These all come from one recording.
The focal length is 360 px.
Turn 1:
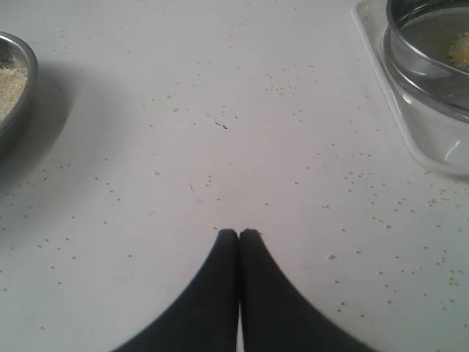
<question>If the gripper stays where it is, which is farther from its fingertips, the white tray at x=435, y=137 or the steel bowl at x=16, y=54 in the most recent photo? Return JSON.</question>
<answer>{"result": "steel bowl"}</answer>
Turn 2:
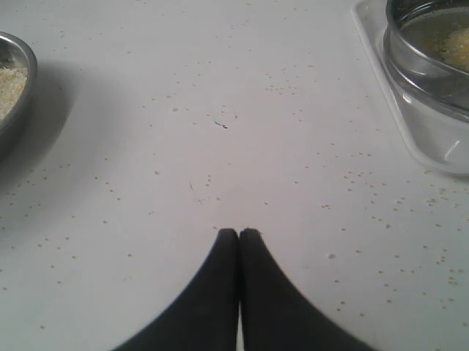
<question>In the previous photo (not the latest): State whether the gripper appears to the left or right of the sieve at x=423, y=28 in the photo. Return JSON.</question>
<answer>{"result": "left"}</answer>
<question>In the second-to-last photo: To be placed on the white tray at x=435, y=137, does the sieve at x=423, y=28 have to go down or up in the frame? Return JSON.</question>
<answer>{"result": "down"}</answer>
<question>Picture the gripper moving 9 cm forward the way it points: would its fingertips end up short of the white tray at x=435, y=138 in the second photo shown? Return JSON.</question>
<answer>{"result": true}</answer>
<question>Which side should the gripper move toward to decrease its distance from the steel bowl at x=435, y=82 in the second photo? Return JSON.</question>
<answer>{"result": "right"}</answer>
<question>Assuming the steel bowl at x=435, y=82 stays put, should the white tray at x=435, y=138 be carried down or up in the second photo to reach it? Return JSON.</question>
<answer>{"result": "up"}</answer>
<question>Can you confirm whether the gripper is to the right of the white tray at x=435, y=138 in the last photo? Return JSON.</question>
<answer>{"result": false}</answer>
